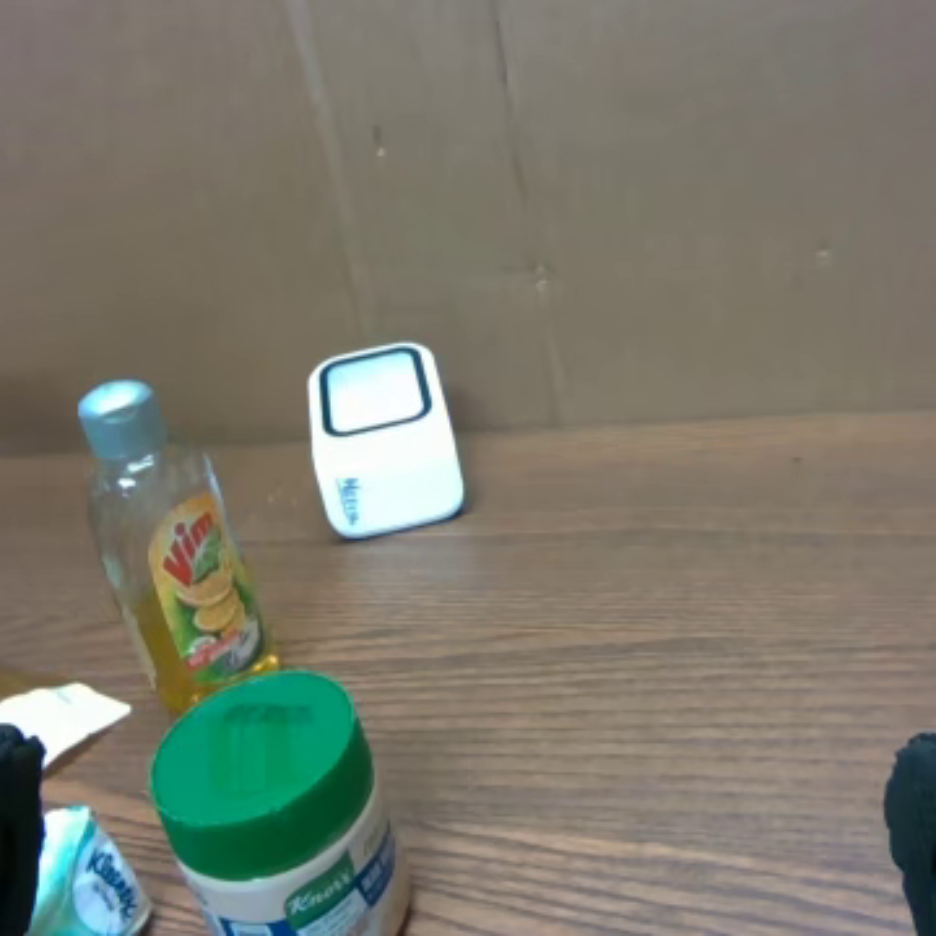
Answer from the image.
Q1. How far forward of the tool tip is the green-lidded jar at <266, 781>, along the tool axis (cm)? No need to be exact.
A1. 12 cm

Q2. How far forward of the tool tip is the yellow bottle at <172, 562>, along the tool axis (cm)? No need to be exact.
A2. 24 cm

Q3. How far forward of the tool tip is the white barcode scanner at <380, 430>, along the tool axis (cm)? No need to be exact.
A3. 42 cm

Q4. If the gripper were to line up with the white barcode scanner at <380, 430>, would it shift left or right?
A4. left

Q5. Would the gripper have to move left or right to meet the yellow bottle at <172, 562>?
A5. left

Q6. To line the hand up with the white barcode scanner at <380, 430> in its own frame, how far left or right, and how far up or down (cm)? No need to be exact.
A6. left 7 cm and down 13 cm

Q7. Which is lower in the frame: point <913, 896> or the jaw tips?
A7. point <913, 896>

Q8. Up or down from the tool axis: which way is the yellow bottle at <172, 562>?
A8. down

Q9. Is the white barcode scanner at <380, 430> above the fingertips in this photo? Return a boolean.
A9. true

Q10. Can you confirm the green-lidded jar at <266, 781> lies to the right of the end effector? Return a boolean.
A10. false

